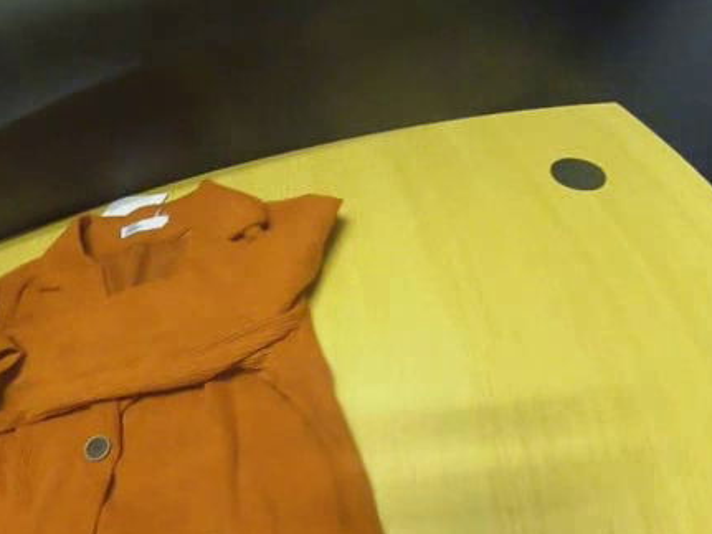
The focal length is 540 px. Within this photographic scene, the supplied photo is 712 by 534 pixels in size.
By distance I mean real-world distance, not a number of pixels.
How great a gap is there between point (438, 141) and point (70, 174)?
1.371 feet

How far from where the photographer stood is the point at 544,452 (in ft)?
0.96

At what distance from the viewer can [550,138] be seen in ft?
1.78

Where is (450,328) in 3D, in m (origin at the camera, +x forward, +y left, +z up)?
(0.376, -0.069, -0.047)

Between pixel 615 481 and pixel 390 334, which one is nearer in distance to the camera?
pixel 615 481

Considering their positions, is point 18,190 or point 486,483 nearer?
point 486,483

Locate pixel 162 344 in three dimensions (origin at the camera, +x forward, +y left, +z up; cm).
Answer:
(37.7, 14.5, -6.6)

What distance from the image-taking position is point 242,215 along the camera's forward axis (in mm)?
501

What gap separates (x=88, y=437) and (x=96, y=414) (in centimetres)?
2.3

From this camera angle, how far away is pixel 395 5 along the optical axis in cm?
45.3

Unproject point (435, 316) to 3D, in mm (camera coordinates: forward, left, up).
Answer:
(387, -59, -39)

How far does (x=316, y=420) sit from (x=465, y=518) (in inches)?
4.65

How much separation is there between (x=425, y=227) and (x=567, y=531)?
0.976 feet

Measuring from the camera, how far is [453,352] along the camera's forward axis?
1.179 feet

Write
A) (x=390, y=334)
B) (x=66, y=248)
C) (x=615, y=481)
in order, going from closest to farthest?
1. (x=615, y=481)
2. (x=390, y=334)
3. (x=66, y=248)

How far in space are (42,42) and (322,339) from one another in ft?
1.31

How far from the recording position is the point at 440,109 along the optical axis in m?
0.58

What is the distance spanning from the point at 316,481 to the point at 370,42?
1.457 ft

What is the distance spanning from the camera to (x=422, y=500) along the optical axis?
28.1 centimetres

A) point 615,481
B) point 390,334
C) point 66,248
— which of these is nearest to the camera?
point 615,481

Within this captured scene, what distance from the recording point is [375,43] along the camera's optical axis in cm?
49.1

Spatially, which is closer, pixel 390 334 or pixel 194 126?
pixel 390 334

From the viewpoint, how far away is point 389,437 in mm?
316
